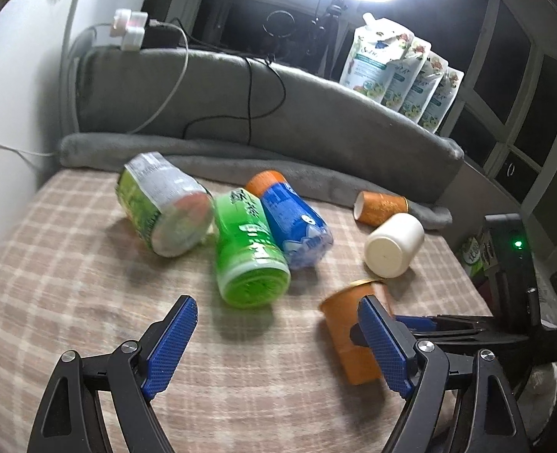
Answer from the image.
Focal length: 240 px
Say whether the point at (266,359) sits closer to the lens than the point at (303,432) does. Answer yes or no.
no
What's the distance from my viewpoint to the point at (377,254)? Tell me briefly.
Roughly 29.3cm from the viewpoint.
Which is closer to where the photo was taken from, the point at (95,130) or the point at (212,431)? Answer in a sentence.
The point at (212,431) is closest.
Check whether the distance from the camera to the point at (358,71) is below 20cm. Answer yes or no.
no
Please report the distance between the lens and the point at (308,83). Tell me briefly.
32.3cm, roughly.
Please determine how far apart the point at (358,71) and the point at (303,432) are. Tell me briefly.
~59.7cm
